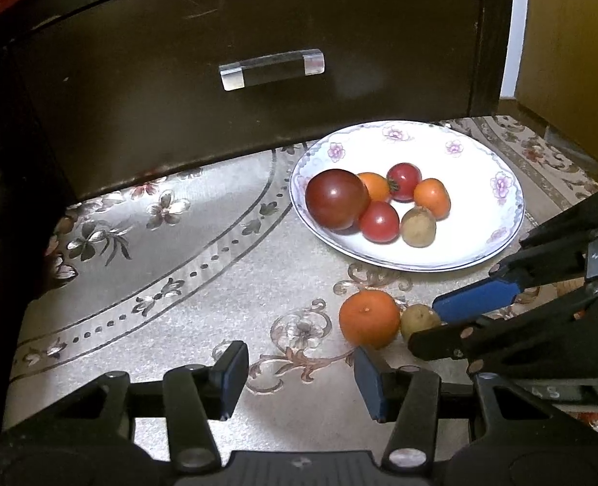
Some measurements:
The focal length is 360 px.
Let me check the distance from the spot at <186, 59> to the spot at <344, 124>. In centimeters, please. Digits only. 16.8
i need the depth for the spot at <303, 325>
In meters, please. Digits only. 0.220
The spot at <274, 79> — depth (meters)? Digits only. 0.287
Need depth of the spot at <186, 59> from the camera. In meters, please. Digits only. 0.269
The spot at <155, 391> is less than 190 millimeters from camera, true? Yes
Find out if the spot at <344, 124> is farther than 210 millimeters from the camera Yes
